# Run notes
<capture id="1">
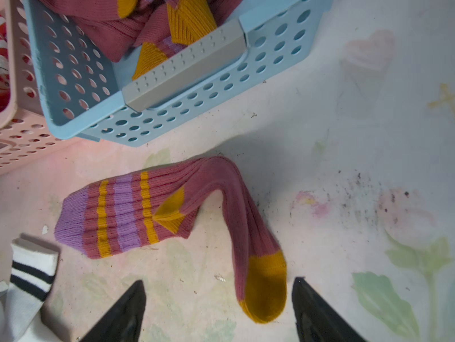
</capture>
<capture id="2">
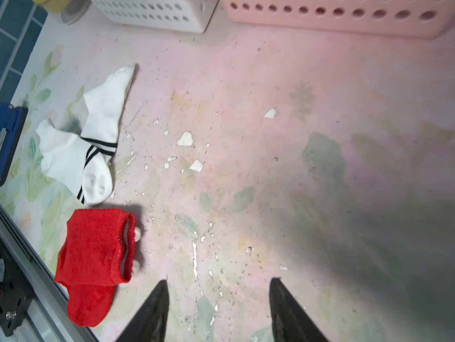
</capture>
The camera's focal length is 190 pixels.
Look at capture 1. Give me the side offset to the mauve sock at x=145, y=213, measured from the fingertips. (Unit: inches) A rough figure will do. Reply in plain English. For the mauve sock at x=145, y=213: 3 inches to the left.
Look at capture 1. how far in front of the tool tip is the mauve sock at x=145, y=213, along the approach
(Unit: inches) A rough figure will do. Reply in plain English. Estimated 4 inches.
